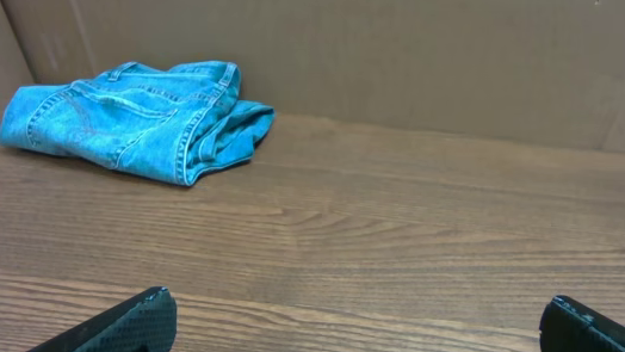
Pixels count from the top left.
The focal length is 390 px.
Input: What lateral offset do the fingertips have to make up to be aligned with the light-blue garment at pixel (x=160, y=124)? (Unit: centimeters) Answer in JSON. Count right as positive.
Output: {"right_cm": -23.1}
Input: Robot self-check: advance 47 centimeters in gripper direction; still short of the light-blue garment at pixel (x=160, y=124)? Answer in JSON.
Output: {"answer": false}
